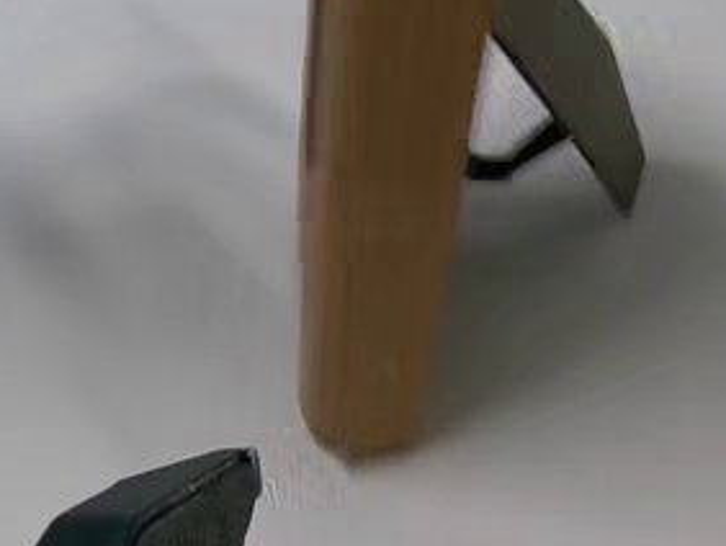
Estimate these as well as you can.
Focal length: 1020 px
What's the distance to point (x=29, y=310) from the camera position, in centimeters? Leave out the unit.
Answer: 30.6
Kindly provide the distance between point (x=351, y=127) and point (x=83, y=276). Measure in centimeters. Leave out the unit.
Answer: 15.6
Point (x=137, y=307) is how far from the camera, in centimeters? Leave out the unit.
Answer: 29.3
Which is at less depth: point (x=351, y=127) or point (x=511, y=415)?
Answer: point (x=351, y=127)
What's the depth of point (x=83, y=276) in this frame, in centimeters? Leave out the unit.
Answer: 31.3
